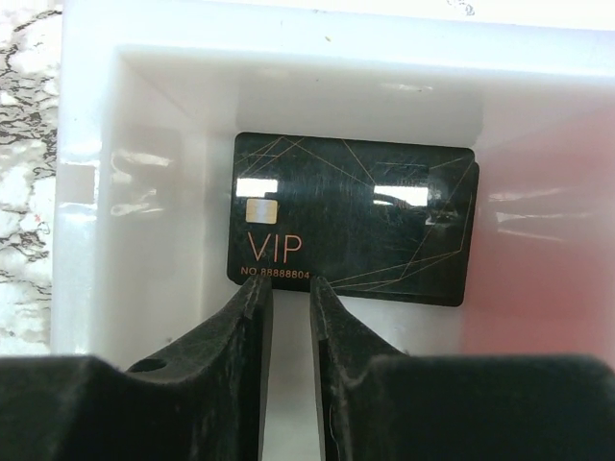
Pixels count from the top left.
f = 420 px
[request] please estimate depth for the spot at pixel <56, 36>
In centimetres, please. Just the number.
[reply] 15.1
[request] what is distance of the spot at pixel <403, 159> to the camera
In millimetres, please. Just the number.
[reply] 146
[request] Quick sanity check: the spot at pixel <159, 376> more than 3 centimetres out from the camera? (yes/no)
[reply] yes
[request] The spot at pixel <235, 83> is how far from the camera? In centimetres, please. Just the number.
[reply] 9.2
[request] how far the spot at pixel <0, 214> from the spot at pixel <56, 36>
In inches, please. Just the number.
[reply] 2.7
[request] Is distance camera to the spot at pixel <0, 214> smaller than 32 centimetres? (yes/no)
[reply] yes
